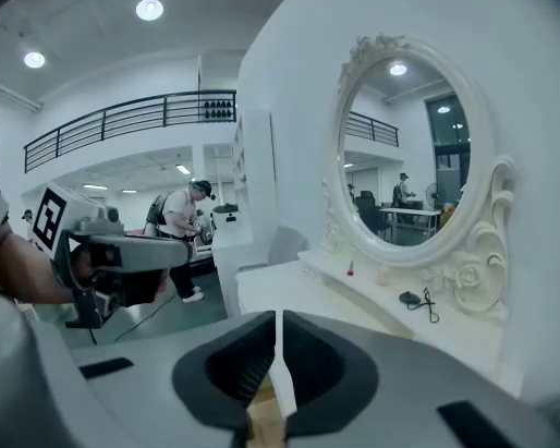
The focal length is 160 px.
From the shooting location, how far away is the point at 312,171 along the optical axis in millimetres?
850

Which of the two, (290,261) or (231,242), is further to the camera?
(231,242)

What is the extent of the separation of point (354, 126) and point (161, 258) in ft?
2.23

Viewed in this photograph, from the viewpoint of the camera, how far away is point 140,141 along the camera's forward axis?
2532mm

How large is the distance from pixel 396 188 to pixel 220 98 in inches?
163.76

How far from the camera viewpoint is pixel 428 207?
1.118 feet

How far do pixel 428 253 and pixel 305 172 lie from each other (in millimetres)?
731

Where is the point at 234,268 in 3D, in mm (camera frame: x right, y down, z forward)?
(-395, 389, 1374)

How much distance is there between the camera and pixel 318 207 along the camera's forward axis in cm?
83.1

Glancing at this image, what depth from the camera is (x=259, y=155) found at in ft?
4.45

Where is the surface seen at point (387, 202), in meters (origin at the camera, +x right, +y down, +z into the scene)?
(0.341, -0.072, 0.470)

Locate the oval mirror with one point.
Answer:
[412, 152]

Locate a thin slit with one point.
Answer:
(277,327)

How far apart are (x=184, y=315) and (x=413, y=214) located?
2103 mm

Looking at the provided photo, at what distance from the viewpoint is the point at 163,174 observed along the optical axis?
4487mm

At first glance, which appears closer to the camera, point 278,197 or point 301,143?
point 301,143

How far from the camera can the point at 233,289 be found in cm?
138.3

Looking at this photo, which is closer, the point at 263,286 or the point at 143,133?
the point at 263,286

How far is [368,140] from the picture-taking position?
491 mm
